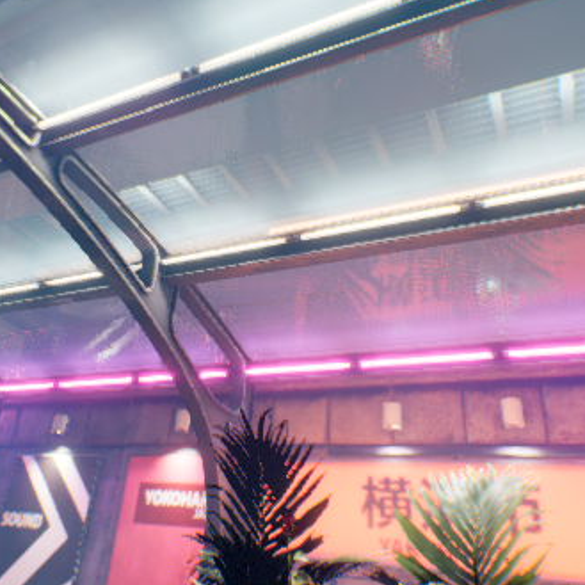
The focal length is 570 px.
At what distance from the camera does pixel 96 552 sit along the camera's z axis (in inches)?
463

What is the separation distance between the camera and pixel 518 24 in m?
13.1

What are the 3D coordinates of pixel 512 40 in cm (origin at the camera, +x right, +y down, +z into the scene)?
(495, -582, 1346)

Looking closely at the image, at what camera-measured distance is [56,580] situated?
38.2ft

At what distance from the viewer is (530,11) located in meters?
12.8

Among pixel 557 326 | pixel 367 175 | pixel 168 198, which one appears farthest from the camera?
pixel 168 198

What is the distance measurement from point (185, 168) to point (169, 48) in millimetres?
3685

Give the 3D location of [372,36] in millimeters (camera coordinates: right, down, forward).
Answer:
(700, -2346, 5198)

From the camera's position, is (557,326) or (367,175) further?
(367,175)

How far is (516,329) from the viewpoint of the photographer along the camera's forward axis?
1065 centimetres

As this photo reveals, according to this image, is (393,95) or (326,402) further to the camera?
(393,95)

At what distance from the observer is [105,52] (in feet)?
52.6

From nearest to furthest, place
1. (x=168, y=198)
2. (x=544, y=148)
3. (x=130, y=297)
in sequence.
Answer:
1. (x=130, y=297)
2. (x=544, y=148)
3. (x=168, y=198)

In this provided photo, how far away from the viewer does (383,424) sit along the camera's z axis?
10368 millimetres

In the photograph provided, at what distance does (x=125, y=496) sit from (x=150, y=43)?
12.1 metres

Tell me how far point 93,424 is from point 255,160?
10.8m

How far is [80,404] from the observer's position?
44.9ft

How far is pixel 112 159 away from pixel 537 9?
40.2 feet

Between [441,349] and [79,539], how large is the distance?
843 centimetres

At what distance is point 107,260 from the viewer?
7617mm

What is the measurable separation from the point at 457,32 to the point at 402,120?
4.64m

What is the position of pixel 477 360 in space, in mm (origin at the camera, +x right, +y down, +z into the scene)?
(2888, 1051, 9649)

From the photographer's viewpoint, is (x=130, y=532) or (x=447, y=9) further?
(x=130, y=532)
